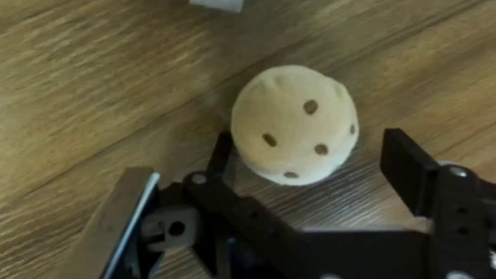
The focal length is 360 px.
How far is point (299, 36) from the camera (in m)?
0.15
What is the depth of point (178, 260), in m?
0.11
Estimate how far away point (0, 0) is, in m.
0.12
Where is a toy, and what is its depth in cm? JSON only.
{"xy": [293, 125], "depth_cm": 12.9}
